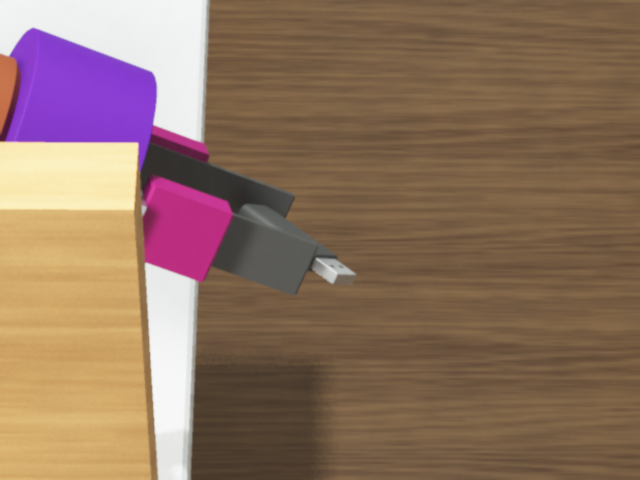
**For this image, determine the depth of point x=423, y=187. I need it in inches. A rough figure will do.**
90 in

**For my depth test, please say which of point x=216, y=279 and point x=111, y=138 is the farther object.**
point x=216, y=279

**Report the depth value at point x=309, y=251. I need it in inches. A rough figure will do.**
39 in

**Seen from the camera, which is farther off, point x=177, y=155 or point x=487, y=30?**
point x=487, y=30

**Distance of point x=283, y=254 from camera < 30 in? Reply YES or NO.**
NO

